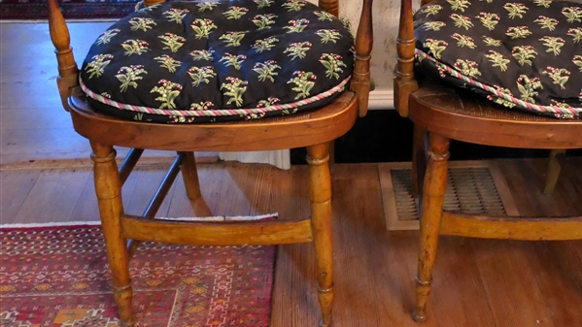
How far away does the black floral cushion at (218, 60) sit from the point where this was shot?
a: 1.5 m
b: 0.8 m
a
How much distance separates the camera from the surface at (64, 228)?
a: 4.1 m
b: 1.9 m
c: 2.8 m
b
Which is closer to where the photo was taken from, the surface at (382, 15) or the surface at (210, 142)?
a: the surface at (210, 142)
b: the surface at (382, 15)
a
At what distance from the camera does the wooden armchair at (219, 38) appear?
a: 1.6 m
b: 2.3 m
a
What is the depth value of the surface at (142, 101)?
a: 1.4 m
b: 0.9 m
a
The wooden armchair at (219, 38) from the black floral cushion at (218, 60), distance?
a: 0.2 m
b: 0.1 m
b
